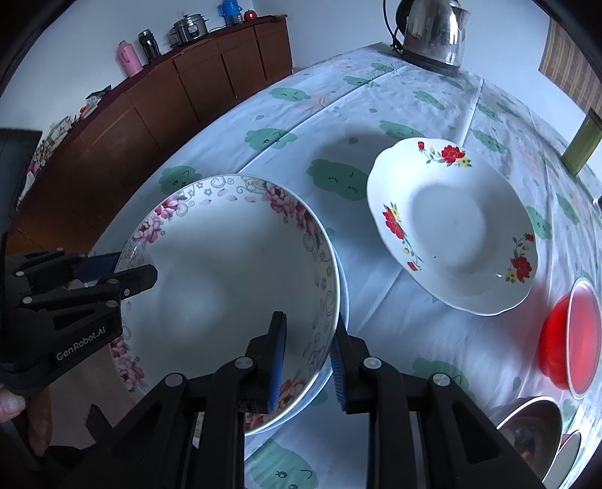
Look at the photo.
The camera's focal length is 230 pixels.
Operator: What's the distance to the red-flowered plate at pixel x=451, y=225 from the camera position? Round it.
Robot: 18 cm
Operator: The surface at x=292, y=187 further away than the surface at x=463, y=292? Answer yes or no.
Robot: Yes
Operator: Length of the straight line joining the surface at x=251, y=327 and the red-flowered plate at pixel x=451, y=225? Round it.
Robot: 19 cm
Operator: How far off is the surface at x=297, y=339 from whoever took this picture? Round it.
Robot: 13 cm
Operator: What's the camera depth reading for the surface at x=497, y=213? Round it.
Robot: 17 cm
